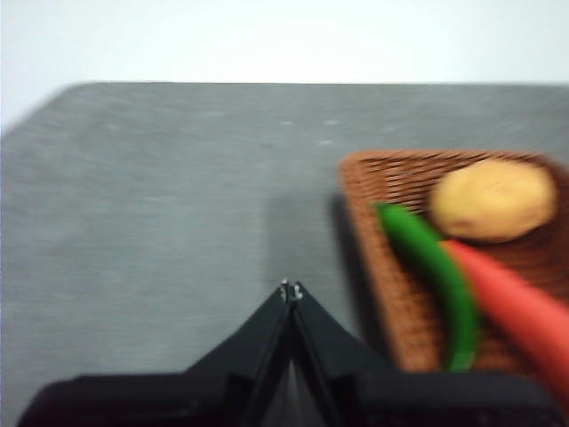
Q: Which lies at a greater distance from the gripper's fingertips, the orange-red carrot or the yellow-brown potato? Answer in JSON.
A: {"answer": "yellow-brown potato"}
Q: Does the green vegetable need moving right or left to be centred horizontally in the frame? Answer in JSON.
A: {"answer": "left"}
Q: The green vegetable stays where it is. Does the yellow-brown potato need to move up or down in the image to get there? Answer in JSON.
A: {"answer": "down"}
